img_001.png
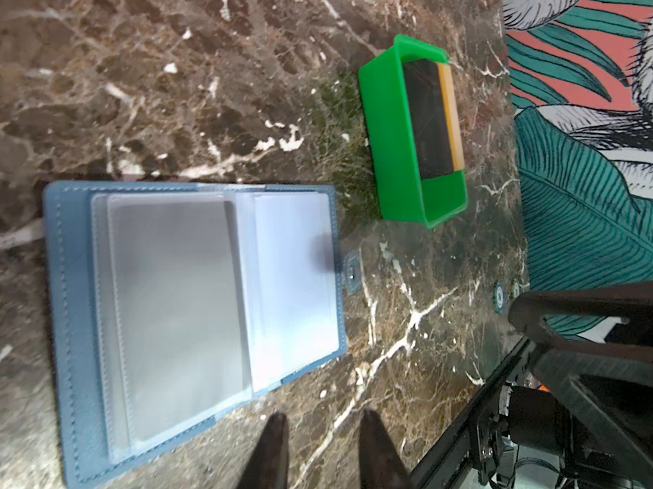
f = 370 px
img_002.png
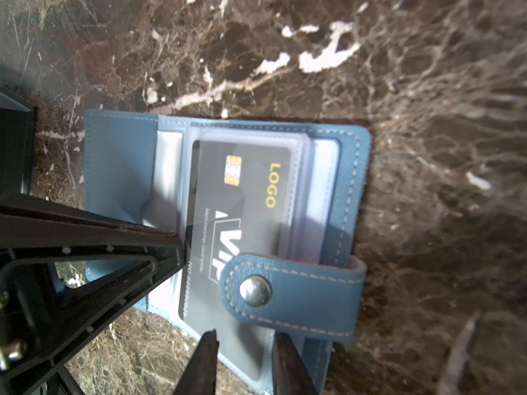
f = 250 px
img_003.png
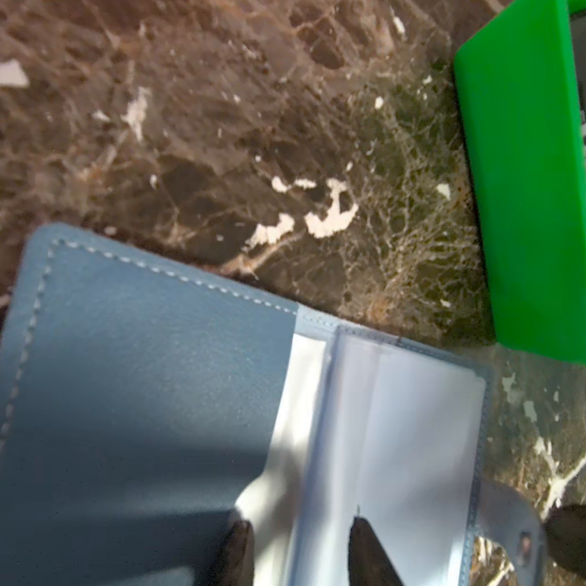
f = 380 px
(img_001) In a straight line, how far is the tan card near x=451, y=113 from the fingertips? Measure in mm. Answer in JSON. {"estimate_mm": 281}
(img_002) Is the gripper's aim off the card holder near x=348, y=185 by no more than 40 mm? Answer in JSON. {"estimate": false}
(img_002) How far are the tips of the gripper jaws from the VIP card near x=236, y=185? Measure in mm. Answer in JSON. {"estimate_mm": 57}
